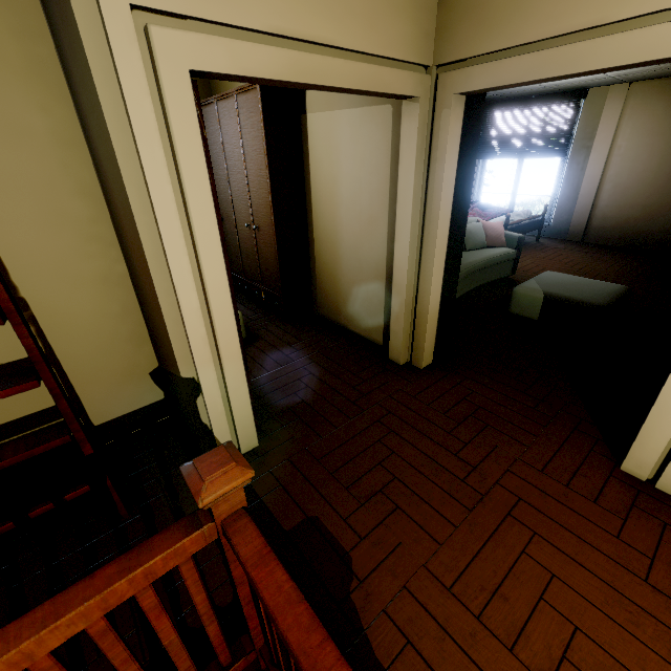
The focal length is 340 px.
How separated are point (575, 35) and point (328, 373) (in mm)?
2660

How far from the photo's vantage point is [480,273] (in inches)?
187

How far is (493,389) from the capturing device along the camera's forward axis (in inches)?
112

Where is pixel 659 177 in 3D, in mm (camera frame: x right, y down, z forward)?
(5882, -2860, 6082)

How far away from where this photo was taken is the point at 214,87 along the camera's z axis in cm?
446

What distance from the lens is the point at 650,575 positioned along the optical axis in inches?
62.1

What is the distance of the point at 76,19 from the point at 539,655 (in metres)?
2.92

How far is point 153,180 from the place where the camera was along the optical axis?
1.43m

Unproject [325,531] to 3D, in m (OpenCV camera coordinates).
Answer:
(-0.05, 1.05, 1.81)

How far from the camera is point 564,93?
654 cm

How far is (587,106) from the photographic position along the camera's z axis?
21.4 ft

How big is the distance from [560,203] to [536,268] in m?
2.86

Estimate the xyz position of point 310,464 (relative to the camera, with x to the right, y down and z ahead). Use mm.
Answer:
(-161, 848, 2197)

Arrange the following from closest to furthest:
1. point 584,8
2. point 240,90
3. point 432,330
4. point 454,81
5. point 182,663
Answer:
point 182,663 < point 584,8 < point 454,81 < point 432,330 < point 240,90

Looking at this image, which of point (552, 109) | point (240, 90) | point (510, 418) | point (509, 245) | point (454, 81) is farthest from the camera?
point (552, 109)

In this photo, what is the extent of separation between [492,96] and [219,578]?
914cm

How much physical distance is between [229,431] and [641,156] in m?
8.45

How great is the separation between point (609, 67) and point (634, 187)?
6.68m

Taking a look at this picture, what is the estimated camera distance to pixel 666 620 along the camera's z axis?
4.67 ft

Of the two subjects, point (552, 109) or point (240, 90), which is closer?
point (240, 90)

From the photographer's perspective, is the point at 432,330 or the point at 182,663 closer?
the point at 182,663

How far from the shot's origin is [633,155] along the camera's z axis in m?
6.25
